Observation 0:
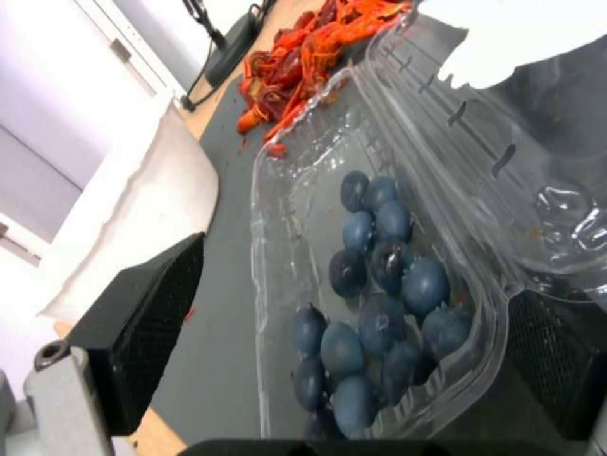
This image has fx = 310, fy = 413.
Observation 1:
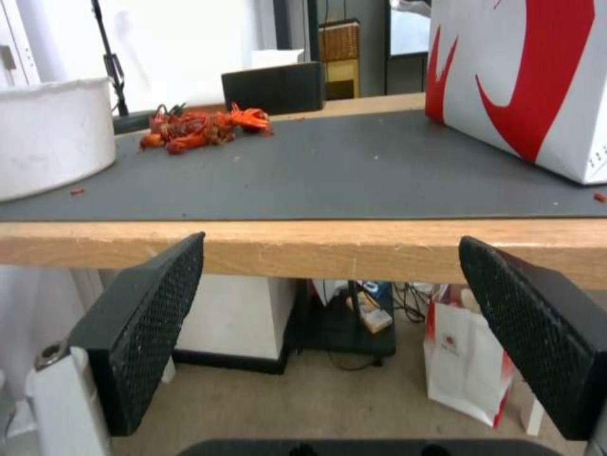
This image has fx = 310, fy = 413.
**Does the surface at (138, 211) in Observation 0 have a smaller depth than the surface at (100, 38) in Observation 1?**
Yes

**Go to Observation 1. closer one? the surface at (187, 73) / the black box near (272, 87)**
black box near (272, 87)

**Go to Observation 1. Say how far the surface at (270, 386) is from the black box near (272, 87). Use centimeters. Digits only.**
81.2

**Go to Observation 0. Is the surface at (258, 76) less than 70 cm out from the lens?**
Yes

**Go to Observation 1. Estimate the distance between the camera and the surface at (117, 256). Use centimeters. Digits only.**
25.2

